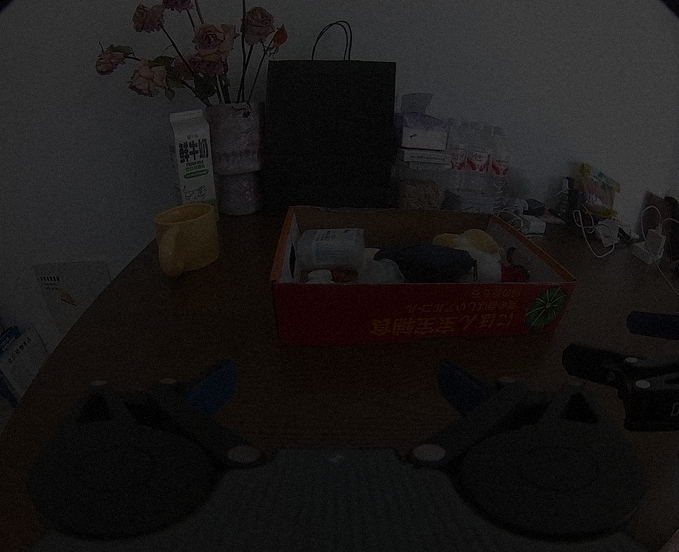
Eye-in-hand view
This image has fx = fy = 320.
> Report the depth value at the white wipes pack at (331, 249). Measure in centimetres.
39
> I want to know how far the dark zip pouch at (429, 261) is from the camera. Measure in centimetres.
31
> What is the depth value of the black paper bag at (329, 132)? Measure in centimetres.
57
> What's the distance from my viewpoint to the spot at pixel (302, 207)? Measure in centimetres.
45
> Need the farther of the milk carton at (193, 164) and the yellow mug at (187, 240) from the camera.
milk carton
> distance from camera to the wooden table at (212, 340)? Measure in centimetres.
30
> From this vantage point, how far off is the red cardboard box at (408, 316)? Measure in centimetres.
28
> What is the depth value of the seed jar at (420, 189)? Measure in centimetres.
62
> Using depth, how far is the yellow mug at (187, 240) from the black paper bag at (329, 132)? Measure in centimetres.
35
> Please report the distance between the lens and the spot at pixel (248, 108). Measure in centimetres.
52
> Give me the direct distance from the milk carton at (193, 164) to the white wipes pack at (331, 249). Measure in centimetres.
35
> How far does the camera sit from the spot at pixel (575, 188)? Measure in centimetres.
72
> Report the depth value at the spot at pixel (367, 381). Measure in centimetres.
26
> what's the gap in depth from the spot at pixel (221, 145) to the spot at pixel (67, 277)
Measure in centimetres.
25
